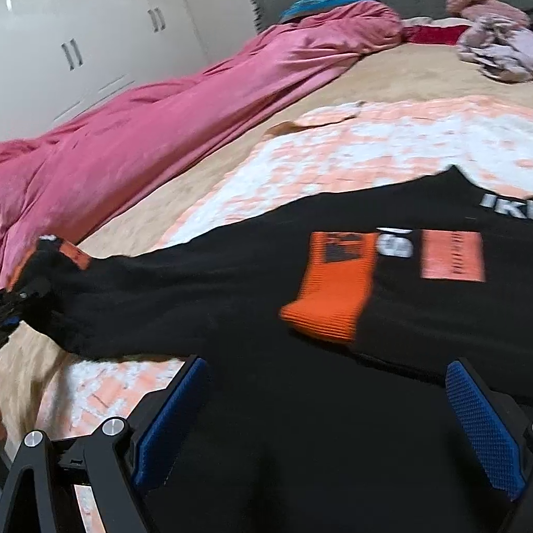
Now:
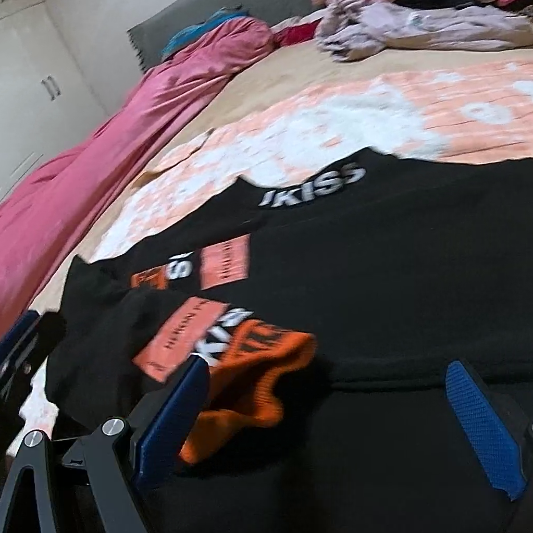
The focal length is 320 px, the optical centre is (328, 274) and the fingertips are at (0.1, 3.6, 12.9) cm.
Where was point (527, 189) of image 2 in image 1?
out of view
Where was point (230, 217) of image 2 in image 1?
[447, 206]
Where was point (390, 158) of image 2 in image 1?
out of view
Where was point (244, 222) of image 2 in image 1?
[466, 217]
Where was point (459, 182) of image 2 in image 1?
out of view
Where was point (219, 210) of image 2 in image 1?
[432, 194]
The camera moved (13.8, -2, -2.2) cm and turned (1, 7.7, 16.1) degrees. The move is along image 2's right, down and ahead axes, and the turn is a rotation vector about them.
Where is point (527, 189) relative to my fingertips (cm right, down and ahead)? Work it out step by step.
Match in image 1: out of view, so can't triangulate
Estimated depth ≈ 19.2 cm
Right of the camera ≈ 14.3 cm
Down from the camera ≈ -6.1 cm
From the fingertips = (right, down, depth) - fingertips = (14.3, -6.1, 19.2) - (0.1, 3.6, 12.9) = (14.2, -9.7, 6.3) cm
Between the fingers? no
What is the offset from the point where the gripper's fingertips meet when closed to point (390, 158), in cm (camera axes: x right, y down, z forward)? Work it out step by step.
Match in image 1: out of view, so can't triangulate
Estimated depth ≈ 26.3 cm
Right of the camera ≈ 5.4 cm
Down from the camera ≈ -10.2 cm
From the fingertips = (right, down, depth) - fingertips = (5.4, -10.2, 26.3) - (0.1, 3.6, 12.9) = (5.3, -13.8, 13.4) cm
Between the fingers? no
